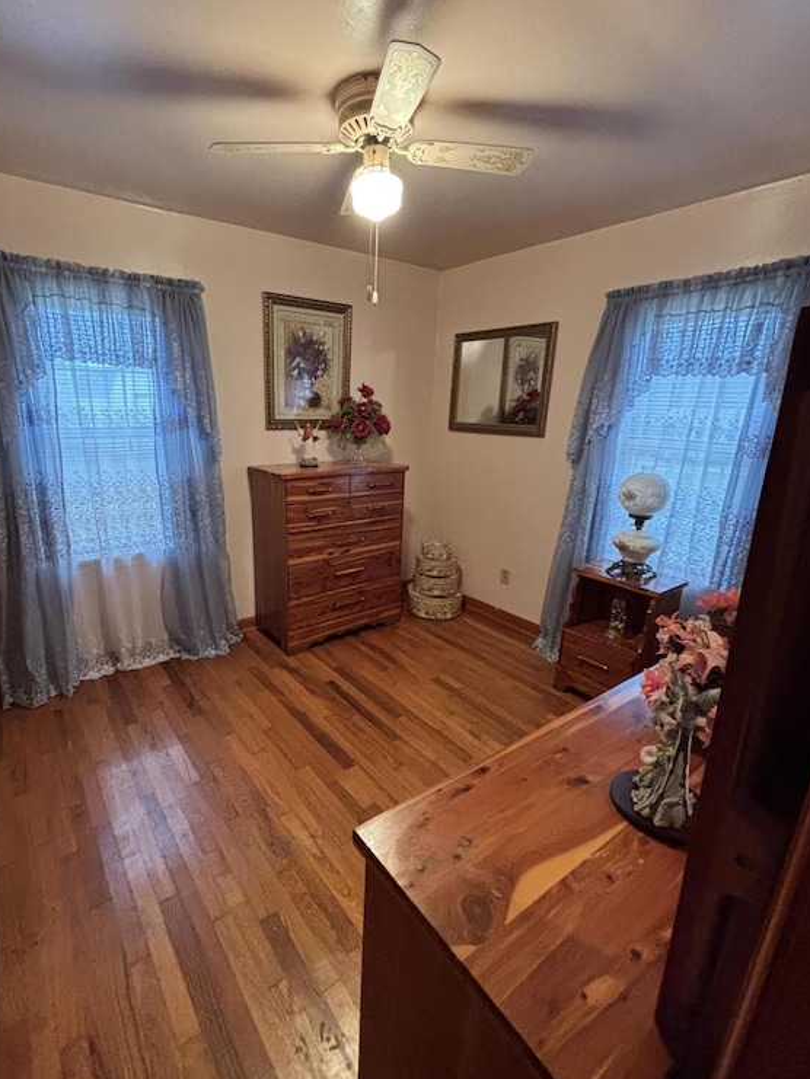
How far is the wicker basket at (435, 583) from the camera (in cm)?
356.4
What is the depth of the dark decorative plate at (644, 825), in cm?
89.4
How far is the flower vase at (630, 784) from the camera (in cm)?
87.7
